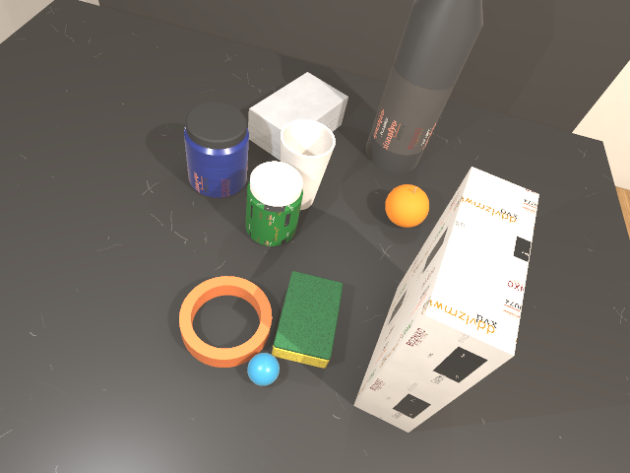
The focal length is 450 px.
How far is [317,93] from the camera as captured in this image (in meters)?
0.70

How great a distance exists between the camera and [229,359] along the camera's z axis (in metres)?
0.47

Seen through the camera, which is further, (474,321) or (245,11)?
(245,11)

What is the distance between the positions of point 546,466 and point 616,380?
158 millimetres

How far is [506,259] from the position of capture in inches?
13.56

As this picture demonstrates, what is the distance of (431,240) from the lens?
448 millimetres

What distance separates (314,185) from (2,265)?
378mm

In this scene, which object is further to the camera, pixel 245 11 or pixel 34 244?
pixel 245 11

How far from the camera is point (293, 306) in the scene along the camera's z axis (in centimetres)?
50.3

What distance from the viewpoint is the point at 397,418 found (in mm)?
457

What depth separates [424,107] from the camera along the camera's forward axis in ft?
1.97

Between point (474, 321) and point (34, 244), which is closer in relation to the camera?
point (474, 321)

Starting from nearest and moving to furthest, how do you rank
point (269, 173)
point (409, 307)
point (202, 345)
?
point (409, 307)
point (202, 345)
point (269, 173)

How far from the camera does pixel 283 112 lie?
655mm

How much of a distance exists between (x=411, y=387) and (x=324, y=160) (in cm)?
28.3

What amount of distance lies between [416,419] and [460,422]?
0.265 ft

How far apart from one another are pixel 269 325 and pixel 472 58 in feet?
2.35

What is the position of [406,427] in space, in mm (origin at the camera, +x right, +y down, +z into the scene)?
(94, 197, 464)

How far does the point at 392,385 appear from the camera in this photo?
40.6 centimetres

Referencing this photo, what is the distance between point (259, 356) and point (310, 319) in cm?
6.9

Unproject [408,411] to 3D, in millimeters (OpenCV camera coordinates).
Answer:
(90, 169, 433)

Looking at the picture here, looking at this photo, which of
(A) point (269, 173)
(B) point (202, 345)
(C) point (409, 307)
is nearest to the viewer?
(C) point (409, 307)

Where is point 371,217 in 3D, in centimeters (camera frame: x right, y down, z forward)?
(8.1, -2.7, 64.1)
